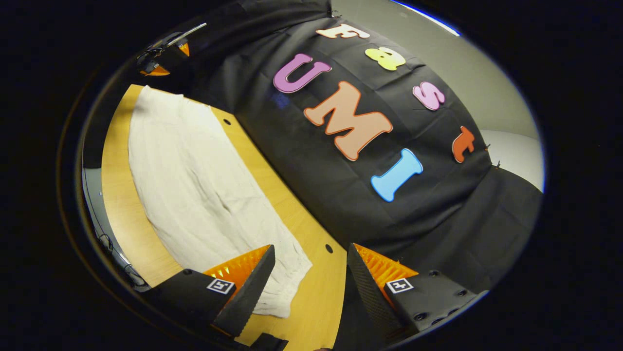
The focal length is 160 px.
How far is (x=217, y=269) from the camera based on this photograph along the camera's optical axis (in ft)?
0.264

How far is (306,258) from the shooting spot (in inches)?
18.07

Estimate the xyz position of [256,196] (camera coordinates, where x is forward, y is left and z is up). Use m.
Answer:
(0.519, 0.198, -0.069)

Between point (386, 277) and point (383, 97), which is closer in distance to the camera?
point (386, 277)

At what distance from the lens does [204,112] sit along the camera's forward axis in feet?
1.948

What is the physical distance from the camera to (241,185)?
19.33 inches

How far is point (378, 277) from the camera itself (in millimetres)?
79

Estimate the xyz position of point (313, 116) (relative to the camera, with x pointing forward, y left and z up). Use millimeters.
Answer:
(744, -6, 366)

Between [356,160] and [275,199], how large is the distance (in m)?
0.432

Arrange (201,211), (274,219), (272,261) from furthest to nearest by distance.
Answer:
(274,219) > (201,211) > (272,261)

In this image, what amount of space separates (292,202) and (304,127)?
43.9 cm

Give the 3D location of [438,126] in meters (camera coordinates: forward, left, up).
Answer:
(0.583, -0.672, 0.320)

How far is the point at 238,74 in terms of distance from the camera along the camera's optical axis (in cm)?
76.5

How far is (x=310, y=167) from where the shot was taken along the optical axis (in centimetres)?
80.4

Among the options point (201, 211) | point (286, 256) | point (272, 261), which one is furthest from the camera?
point (286, 256)

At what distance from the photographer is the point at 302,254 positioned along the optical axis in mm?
461

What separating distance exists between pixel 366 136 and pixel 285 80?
23.65 inches

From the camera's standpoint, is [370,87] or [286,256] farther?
[370,87]

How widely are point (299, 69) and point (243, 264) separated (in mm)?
1013

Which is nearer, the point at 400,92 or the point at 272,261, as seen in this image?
the point at 272,261

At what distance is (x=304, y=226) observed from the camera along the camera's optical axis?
0.669 metres

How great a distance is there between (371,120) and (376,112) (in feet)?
0.188

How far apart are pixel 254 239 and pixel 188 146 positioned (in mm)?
373
